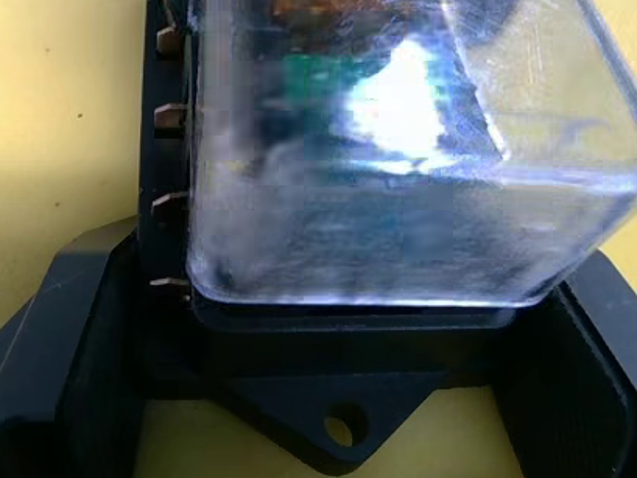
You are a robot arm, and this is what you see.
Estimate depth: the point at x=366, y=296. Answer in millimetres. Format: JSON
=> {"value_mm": 71}
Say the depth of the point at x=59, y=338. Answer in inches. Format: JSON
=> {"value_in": 2.5}
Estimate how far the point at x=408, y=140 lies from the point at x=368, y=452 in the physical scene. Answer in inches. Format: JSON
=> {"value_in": 1.6}
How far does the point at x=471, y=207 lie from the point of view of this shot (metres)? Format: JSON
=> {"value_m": 0.063}
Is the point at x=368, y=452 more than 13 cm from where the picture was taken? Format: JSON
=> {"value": false}
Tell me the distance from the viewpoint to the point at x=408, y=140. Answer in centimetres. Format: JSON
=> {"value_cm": 6.1}
